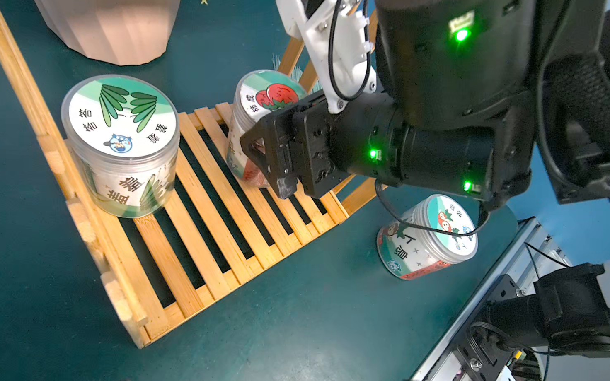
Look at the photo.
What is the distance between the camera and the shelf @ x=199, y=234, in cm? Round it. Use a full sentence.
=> From where the picture was taken, the shelf @ x=199, y=234 is about 27 cm away.
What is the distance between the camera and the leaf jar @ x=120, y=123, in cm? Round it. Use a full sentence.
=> From where the picture was taken, the leaf jar @ x=120, y=123 is about 20 cm away.
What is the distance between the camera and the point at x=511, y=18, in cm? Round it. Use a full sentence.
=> From where the picture was taken, the point at x=511, y=18 is about 13 cm away.
